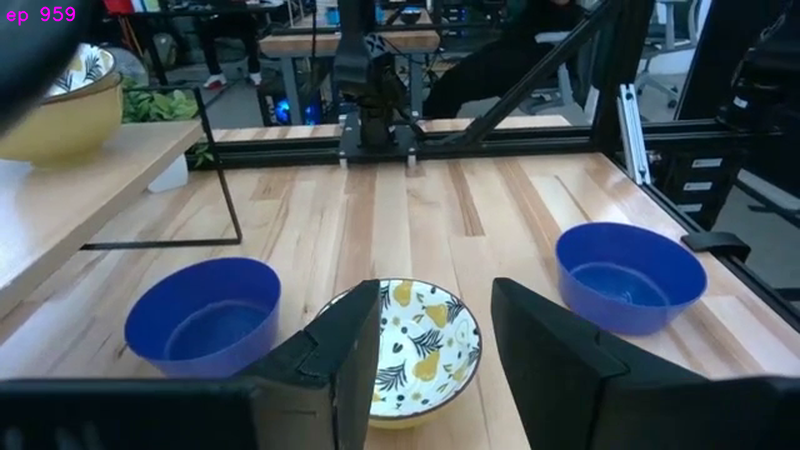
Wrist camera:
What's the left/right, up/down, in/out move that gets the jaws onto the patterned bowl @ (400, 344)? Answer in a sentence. The move that takes the tool tip to the patterned bowl @ (400, 344), in its own frame, is 13 mm to the left, 146 mm down and 182 mm forward.
